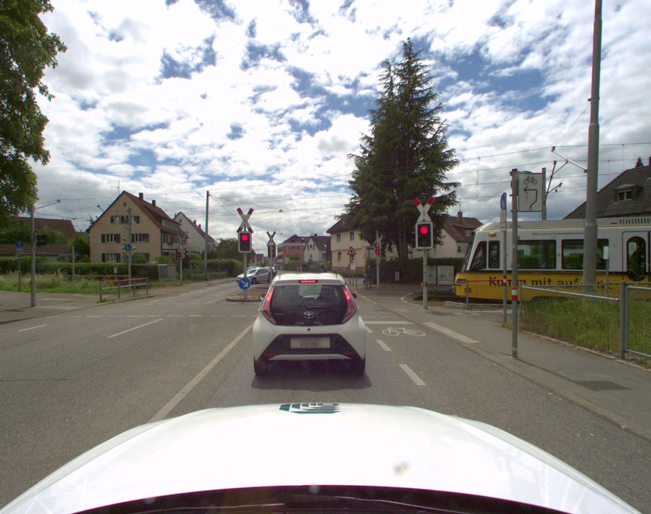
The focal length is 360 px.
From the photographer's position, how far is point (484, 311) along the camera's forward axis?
493 inches

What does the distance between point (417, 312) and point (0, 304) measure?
16519mm

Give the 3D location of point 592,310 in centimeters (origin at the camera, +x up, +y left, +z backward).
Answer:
(-112, -556, -792)

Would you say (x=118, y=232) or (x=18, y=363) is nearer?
(x=18, y=363)

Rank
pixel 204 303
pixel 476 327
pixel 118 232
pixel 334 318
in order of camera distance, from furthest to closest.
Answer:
1. pixel 118 232
2. pixel 204 303
3. pixel 476 327
4. pixel 334 318

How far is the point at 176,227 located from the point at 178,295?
48408 millimetres

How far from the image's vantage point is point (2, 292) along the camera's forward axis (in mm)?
19905

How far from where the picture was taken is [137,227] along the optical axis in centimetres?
5261

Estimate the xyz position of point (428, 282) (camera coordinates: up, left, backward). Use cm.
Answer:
(-183, -739, -2692)

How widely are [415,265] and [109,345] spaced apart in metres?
23.6

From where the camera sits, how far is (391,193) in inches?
1182

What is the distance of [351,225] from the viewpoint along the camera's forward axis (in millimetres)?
28220

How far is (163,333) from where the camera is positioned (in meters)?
8.49

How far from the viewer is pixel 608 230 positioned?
1457cm

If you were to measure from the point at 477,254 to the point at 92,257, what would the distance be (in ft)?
178

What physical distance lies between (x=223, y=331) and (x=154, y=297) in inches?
507

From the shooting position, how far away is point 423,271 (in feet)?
90.4

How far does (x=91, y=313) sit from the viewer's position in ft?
41.2

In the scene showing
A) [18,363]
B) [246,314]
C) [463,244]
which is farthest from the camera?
[463,244]

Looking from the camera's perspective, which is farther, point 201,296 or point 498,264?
point 201,296

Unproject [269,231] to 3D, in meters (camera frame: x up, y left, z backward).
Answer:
(2.07, 4.78, -29.78)

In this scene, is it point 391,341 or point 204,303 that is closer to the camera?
point 391,341

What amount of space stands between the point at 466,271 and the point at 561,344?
9.48 metres
